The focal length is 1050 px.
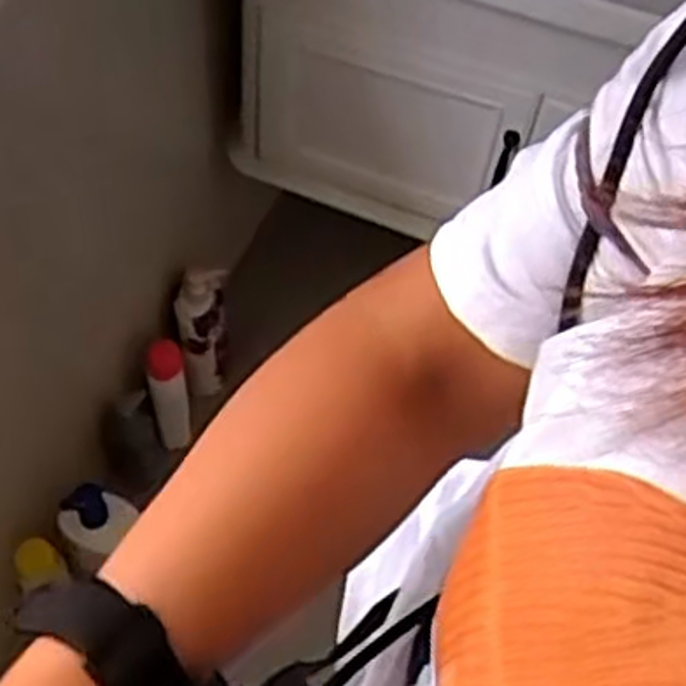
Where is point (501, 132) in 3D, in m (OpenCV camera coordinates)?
(0.182, -0.245, 1.220)

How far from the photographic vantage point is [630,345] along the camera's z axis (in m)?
0.258

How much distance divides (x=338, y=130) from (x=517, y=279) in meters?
1.014

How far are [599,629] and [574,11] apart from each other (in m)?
0.902

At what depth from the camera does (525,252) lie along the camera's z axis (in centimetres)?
34.5

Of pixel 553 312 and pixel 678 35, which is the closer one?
pixel 678 35

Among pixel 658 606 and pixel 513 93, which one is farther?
pixel 513 93

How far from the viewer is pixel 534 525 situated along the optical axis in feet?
0.956

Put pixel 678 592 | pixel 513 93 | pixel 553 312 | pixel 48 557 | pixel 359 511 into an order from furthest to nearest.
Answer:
pixel 48 557
pixel 513 93
pixel 359 511
pixel 553 312
pixel 678 592

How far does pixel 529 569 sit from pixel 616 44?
899 mm

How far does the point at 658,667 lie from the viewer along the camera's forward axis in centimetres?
26.2

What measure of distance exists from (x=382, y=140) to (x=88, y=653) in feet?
3.417

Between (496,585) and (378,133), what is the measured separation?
106.5 centimetres

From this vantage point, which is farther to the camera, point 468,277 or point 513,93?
point 513,93

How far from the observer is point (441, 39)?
113.9cm

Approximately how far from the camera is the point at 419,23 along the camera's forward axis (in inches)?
44.69

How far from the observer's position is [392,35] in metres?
1.169

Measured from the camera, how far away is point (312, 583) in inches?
15.73

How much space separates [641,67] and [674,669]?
0.532 feet

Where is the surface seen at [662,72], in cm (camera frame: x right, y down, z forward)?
(9.1, -7.8, 30.6)

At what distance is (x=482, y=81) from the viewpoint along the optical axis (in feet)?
3.824

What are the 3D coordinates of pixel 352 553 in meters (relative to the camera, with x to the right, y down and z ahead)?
(0.002, 0.078, 0.410)

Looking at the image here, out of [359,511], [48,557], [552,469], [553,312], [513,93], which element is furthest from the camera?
[48,557]
